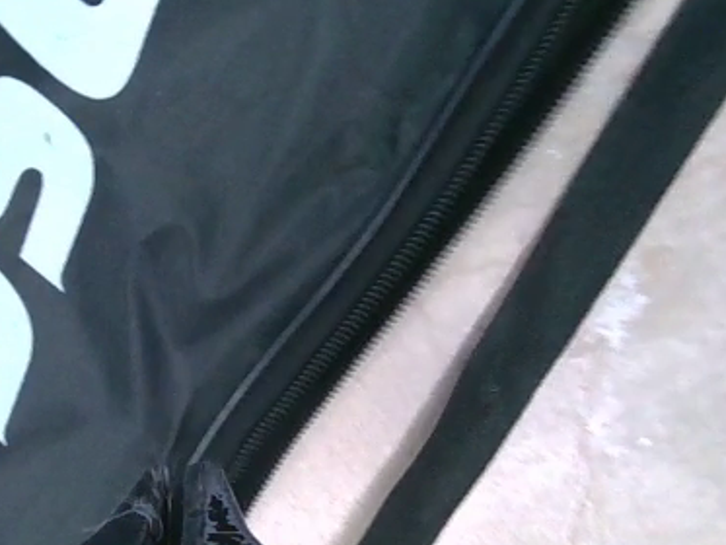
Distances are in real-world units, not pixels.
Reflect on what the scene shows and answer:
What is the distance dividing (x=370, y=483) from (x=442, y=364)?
0.035 metres

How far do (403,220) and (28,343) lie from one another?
0.314ft

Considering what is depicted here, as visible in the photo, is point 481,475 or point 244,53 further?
point 481,475

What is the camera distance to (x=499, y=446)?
207 millimetres

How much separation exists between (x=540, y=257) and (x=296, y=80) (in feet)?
0.223

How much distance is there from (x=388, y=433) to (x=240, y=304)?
48 millimetres

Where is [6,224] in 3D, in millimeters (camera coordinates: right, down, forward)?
(-86, -12, 193)

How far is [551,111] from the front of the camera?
19.4 centimetres

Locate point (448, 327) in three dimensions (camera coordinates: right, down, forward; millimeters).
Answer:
(19, 13, 202)

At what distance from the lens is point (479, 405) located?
0.673 feet

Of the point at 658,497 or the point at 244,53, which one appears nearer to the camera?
the point at 244,53

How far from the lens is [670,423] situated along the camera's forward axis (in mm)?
207

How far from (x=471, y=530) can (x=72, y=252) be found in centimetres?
12.0

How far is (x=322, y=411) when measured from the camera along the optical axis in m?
0.204

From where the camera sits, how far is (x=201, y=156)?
0.190 m

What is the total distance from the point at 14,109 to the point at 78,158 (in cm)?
1.9

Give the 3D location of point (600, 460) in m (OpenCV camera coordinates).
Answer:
(0.056, 0.045, 0.208)

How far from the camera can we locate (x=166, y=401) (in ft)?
0.644

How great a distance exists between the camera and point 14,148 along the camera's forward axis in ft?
0.624

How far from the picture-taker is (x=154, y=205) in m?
0.191
